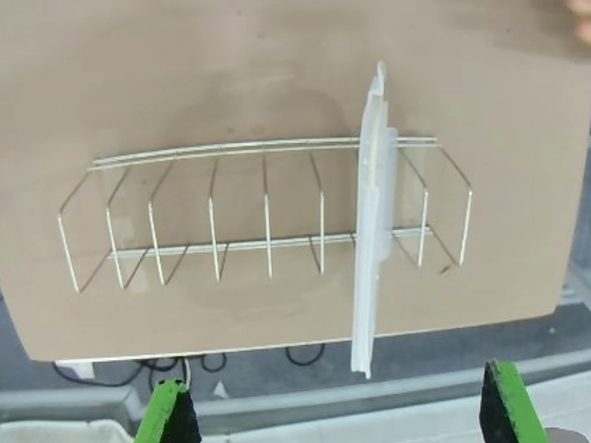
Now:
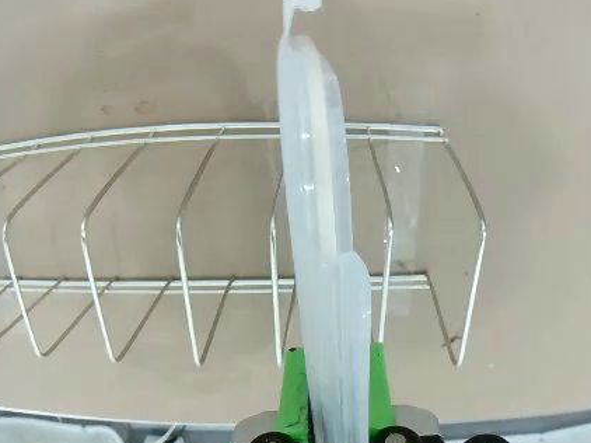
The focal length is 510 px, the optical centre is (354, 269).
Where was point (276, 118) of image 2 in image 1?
[341, 136]
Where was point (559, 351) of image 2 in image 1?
[513, 272]
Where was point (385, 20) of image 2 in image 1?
[403, 77]
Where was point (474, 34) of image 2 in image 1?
[452, 83]
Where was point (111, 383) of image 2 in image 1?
[216, 319]
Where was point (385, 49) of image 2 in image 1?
[403, 94]
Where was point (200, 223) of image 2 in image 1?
[292, 201]
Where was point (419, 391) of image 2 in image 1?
[426, 305]
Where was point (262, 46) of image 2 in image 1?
[333, 94]
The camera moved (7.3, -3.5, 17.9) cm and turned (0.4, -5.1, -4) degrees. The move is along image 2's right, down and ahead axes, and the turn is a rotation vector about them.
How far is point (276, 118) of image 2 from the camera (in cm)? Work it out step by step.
In image 1: (341, 136)
Lens distortion: small
With the camera's turn undone = (341, 136) rotated by (-0.4, 5.1, 4) degrees = (396, 140)
Disparity in x = 396 - 276 = 120 px
Pixels from centre = 396 - 354 = 42 px
Depth = (focal length * move right - pixels from centre * move ahead) / disparity = (510 * 7.3 - 42 * 17.9) / 120 = (3723 - 751.8) / 120 = 2971.2 / 120 = 24.8 cm
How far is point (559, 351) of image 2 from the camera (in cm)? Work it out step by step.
In image 1: (513, 272)
Lens distortion: too large to triangulate
Depth by eye ≈ 31.7 cm
